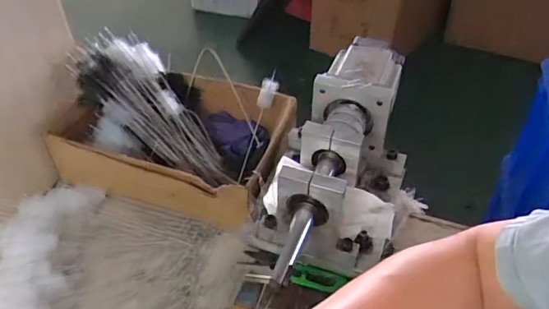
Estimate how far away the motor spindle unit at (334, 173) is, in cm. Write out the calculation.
Edge pixels: (389, 43), (275, 283)
Physical size ≈ 28.4 cm
Size in pixels = √((389 − 275)² + (283 − 43)²) = 266 px
Focal length ≈ 490 px
Depth = focal length × physical size ÷ size in pixels = 490 × 28.4 ÷ 266 = 52.3 cm
